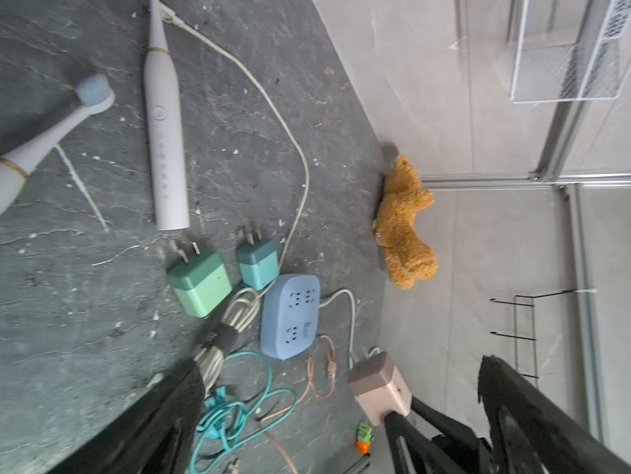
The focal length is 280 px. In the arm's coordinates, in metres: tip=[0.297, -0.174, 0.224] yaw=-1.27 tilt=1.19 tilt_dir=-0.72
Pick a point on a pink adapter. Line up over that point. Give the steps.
Pink adapter: at (379, 386)
Spot straight below the gripper: (52, 307)
Offset right in the picture ≈ 0.146 m
Offset up in the picture ≈ -0.078 m
Picture right, in the arm's axes = (cos(yaw), sin(yaw)) = (cos(-1.27), sin(-1.27)) = (0.296, -0.955)
Picture up, in the arm's axes = (-sin(yaw), cos(yaw)) = (0.955, 0.296)
Move = offset right × picture right + offset up × picture up = 0.146 × (0.296, -0.955) + (-0.078) × (0.955, 0.296) = (-0.031, -0.163) m
New position = tip + move = (0.297, -0.174) + (-0.031, -0.163) = (0.266, -0.337) m
Distance to move = √((-0.031)² + (-0.163)²) = 0.166 m
Lined up already (within 0.02 m)? 0.166 ≥ 0.02, so no
